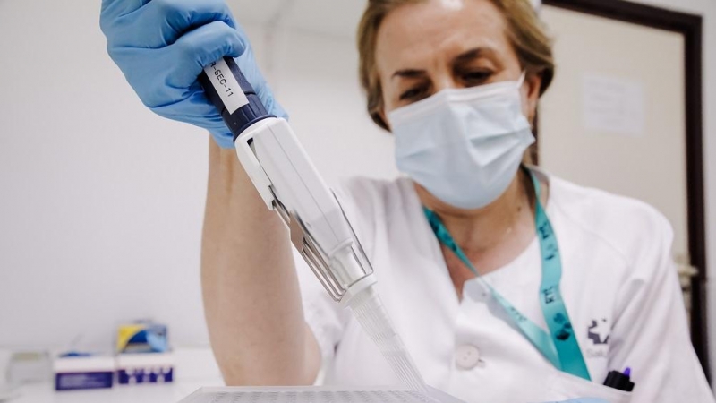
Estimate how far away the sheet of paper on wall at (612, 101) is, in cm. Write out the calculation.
Edge pixels: (581, 104), (644, 104)
Real span ~ 18.8 cm
Span in pixels = 644 - 581 = 63 px
Focal length ~ 510 px
Depth = focal length * real span / span in pixels = 510 * 18.8 / 63 = 152.2 cm
